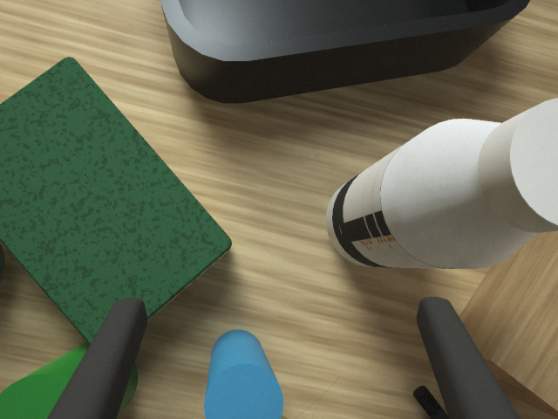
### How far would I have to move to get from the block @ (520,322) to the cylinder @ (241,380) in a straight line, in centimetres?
That's roughly 13.0 centimetres.

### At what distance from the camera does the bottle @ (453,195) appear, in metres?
That's 0.123 metres.

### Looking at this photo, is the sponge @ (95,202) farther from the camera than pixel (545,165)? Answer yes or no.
yes

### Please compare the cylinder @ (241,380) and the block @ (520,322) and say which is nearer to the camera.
The nearer one is the cylinder.

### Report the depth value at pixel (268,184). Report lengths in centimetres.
Approximately 23.9 centimetres.

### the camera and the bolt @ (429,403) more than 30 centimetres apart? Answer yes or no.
no

